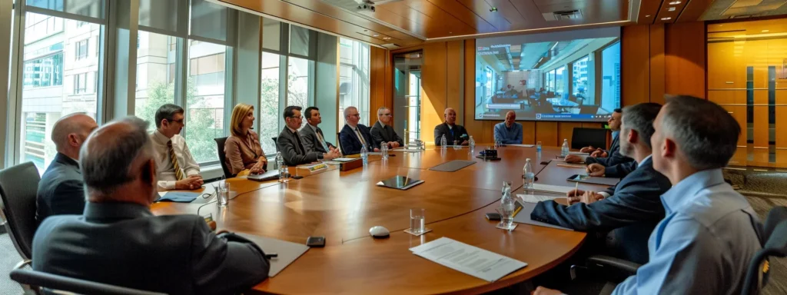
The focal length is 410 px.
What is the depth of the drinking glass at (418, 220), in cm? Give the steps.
Endpoints: (415, 208), (418, 235)
Physical span ≈ 11.7 cm
Span in the image = √((418 - 415)² + (235 - 208)²) = 27 px
Depth = focal length × physical span / span in the image = 410 × 11.7 / 27 = 177.7 cm
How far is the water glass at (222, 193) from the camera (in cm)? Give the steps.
Endpoints: (223, 181), (223, 205)
Physical span ≈ 13.6 cm
Span in the image = 205 - 181 = 24 px
Depth = focal length × physical span / span in the image = 410 × 13.6 / 24 = 232.3 cm
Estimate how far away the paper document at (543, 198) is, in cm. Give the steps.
Endpoints: (516, 195), (564, 198)
Physical span ≈ 28.9 cm
Span in the image = √((564 - 516)² + (198 - 195)²) = 48 px
Depth = focal length × physical span / span in the image = 410 × 28.9 / 48 = 246.9 cm
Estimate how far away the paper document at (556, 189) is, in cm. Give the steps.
Endpoints: (532, 185), (574, 188)
Physical span ≈ 28.6 cm
Span in the image = √((574 - 532)² + (188 - 185)²) = 42 px
Depth = focal length × physical span / span in the image = 410 × 28.6 / 42 = 279.2 cm
